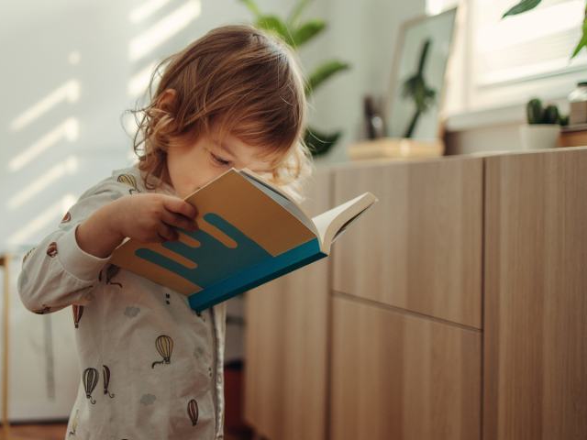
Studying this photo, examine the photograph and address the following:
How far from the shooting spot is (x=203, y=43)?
3.38 ft

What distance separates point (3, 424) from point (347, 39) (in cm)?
198

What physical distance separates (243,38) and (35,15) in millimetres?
2101

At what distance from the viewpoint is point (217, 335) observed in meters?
0.99

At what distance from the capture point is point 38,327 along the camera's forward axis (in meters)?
2.69

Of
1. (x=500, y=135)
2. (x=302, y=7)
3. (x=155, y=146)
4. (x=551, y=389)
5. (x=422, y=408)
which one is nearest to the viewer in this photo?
(x=155, y=146)

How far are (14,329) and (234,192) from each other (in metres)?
2.23

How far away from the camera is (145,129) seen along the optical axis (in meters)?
1.01

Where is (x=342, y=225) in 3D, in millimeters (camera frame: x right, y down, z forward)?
(65, 8, 916)

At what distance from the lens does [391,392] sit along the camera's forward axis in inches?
66.1

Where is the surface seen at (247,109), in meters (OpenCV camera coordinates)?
(-0.07, -0.16, 0.97)

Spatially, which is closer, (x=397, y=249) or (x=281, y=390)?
(x=397, y=249)

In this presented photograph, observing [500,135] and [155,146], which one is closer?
[155,146]

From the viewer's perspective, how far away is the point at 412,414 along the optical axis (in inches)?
63.2

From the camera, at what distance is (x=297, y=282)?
2156mm

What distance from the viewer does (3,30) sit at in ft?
9.04

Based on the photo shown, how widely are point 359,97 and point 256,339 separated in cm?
107

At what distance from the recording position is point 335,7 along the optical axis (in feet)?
9.75

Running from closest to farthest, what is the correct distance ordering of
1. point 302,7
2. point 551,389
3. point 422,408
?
1. point 551,389
2. point 422,408
3. point 302,7

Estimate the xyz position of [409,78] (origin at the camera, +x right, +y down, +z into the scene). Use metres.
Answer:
(0.39, -0.48, 2.36)

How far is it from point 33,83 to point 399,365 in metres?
1.97

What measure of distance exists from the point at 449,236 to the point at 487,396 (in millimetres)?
341

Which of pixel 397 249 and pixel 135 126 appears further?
pixel 135 126
